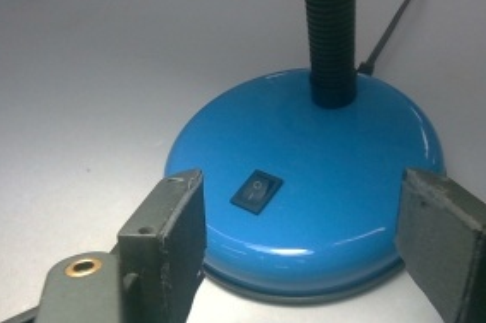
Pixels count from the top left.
Measure the width of the black switch near 255,192 from the image. (in millimetres) A rough figure will do. Format: JSON
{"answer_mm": 19}
